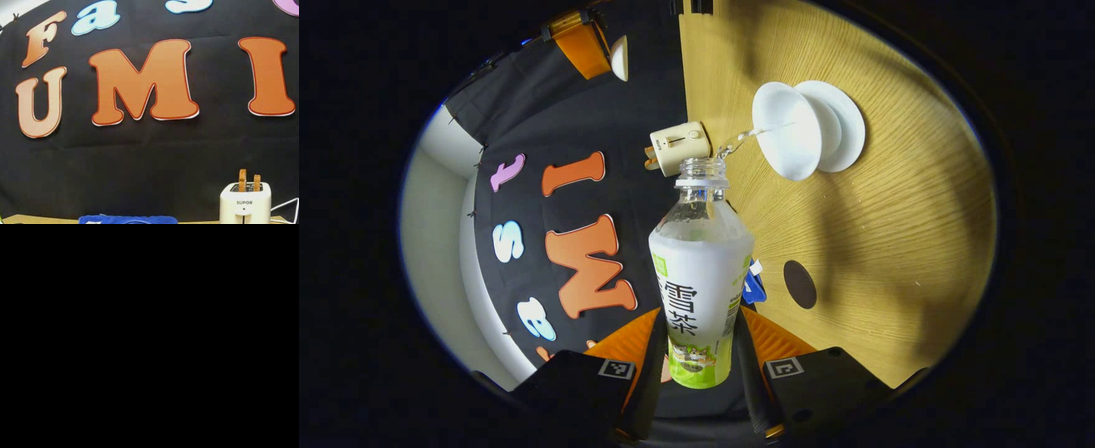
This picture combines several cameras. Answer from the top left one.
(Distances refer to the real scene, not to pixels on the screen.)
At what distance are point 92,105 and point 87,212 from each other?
46.4cm

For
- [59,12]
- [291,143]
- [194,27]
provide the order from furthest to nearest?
[59,12] → [194,27] → [291,143]

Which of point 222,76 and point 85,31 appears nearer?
point 222,76

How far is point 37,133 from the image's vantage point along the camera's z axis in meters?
0.848

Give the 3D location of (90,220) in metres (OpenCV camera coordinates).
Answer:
(-0.218, 0.433, 0.687)

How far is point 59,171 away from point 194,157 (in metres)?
0.520

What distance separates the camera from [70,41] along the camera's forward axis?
892 mm

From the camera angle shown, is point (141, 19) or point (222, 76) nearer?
point (222, 76)

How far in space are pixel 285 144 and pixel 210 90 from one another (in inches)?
11.45

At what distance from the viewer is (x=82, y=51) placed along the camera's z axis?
0.858m

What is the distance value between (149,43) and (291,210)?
0.784m

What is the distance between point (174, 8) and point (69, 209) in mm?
990

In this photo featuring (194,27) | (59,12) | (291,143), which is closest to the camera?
(291,143)

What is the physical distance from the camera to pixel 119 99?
0.777 meters

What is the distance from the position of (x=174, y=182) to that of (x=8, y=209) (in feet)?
2.781

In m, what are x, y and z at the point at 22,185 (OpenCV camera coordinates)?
(-0.583, 0.343, 0.834)

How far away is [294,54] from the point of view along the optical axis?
1.907 ft

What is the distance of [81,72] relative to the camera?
2.736ft

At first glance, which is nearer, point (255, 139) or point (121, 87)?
point (255, 139)

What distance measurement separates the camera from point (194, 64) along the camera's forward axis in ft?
2.298

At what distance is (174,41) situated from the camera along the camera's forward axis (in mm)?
740

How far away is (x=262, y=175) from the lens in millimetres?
573

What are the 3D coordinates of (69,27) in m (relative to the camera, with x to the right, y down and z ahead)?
(-0.353, -0.466, 0.916)
